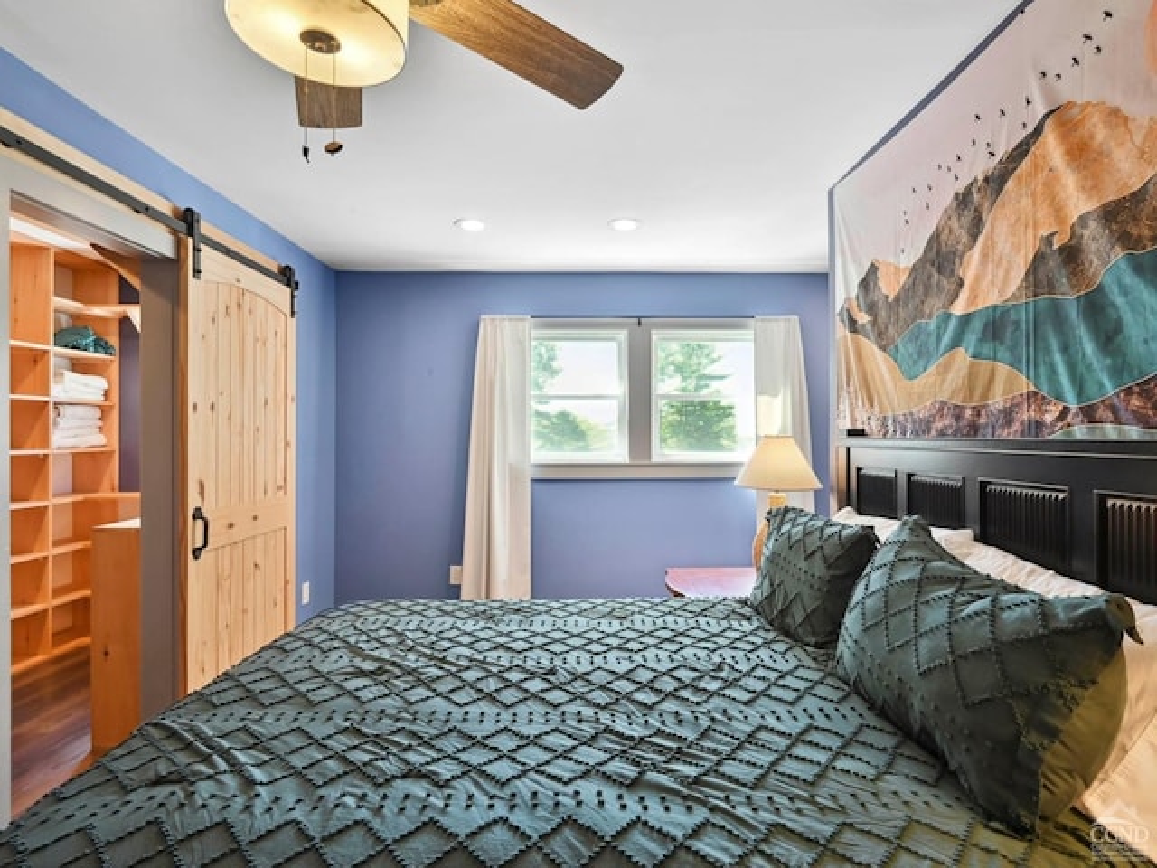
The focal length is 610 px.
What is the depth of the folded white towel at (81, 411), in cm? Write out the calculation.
Endpoints: (54, 410), (102, 413)
Actual span ≈ 31.9 cm
Span in the image = √((102 − 54)² + (413 − 410)²) = 48 px
Distance from the camera = focal length × actual span ÷ span in the image = 610 × 31.9 ÷ 48 = 405.4 cm
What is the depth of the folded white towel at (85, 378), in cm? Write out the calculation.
Endpoints: (55, 375), (108, 383)
Actual span ≈ 35.1 cm
Span in the image = √((108 − 55)² + (383 − 375)²) = 54 px
Distance from the camera = focal length × actual span ÷ span in the image = 610 × 35.1 ÷ 54 = 396.5 cm
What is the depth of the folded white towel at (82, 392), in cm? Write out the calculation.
Endpoints: (51, 391), (105, 396)
Actual span ≈ 35.3 cm
Span in the image = √((105 − 51)² + (396 − 391)²) = 54 px
Distance from the camera = focal length × actual span ÷ span in the image = 610 × 35.3 ÷ 54 = 398.8 cm
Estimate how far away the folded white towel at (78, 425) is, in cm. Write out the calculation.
Endpoints: (54, 425), (103, 425)
Actual span ≈ 32.2 cm
Span in the image = 103 − 54 = 49 px
Distance from the camera = focal length × actual span ÷ span in the image = 610 × 32.2 ÷ 49 = 400.9 cm
